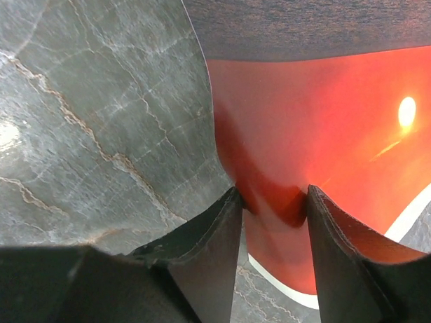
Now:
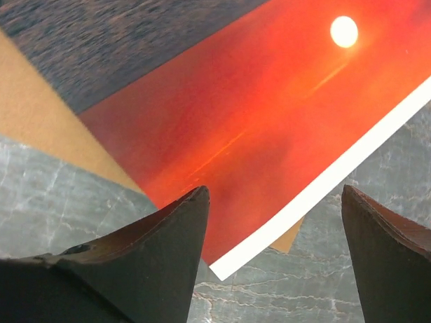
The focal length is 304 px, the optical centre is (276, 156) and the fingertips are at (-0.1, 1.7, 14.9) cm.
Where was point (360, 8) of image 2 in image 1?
[422, 96]
